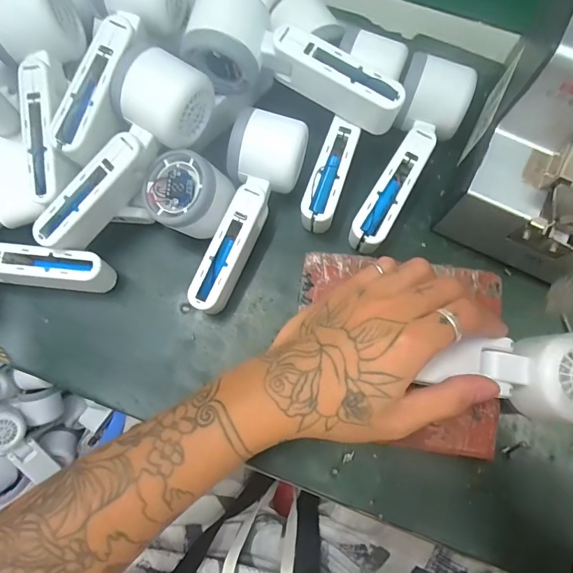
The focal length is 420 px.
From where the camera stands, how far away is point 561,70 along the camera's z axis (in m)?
0.236

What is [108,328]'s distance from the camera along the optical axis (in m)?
0.353

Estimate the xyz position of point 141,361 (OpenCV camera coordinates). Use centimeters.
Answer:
(-11.8, 6.1, 34.4)

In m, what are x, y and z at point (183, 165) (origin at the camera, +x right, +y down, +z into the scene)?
(-0.077, -0.090, 0.315)

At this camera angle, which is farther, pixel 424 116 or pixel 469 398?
pixel 424 116

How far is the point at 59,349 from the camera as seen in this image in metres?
0.345

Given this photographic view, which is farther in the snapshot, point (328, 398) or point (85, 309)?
point (85, 309)

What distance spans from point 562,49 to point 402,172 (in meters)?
0.124

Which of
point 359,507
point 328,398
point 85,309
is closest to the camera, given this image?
point 328,398

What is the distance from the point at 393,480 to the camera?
1.036ft

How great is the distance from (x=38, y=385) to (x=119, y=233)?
0.465 m

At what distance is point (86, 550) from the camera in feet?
0.795

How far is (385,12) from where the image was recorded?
1.280 ft

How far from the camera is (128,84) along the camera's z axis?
0.289 meters

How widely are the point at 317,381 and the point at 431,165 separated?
9.18 inches

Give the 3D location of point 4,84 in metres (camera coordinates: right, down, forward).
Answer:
(-0.227, -0.163, 0.341)

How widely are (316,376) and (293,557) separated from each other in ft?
0.912

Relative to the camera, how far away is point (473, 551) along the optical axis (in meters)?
0.310

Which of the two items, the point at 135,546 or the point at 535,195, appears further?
the point at 535,195

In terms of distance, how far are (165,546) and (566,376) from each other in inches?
16.14

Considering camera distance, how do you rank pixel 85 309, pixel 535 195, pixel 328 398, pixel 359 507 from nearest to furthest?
pixel 328 398, pixel 535 195, pixel 359 507, pixel 85 309

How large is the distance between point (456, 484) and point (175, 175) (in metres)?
0.312

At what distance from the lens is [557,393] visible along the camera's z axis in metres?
0.262
